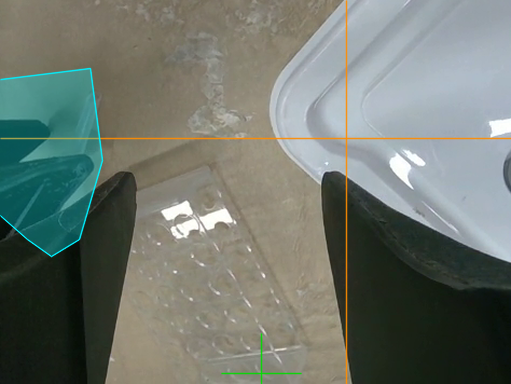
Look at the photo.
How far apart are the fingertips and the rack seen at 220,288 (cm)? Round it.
about 16 cm
